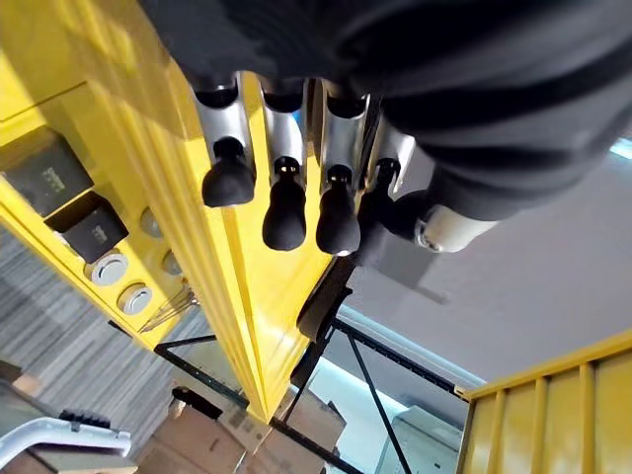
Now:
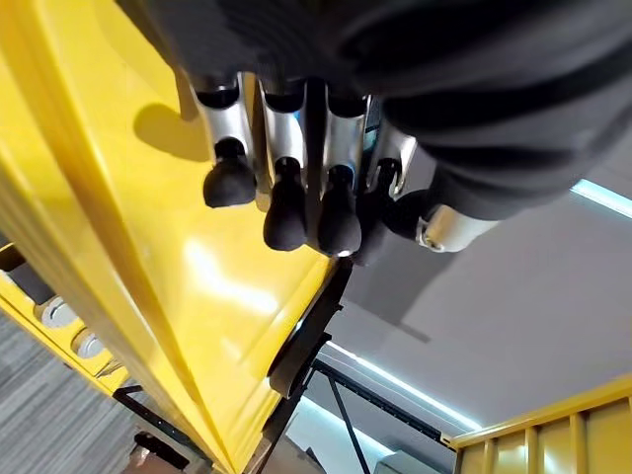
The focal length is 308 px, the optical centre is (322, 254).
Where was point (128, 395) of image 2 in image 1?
[168, 349]
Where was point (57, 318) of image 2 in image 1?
[105, 276]
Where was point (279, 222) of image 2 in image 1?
on the gripper
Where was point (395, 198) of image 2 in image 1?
on the gripper
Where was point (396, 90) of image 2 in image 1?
on the gripper
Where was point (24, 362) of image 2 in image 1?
[74, 321]
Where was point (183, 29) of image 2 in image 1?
on the gripper
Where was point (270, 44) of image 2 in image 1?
on the gripper
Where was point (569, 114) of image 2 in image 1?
on the gripper
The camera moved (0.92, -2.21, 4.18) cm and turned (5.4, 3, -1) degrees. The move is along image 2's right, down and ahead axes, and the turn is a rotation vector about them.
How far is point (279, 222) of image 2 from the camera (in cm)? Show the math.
Same point in image 1: it moves with the camera, so can't triangulate
Depth by eye ~ 10.2 cm
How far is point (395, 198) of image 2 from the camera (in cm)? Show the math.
Same point in image 1: it moves with the camera, so can't triangulate
Depth by eye ~ 11.4 cm
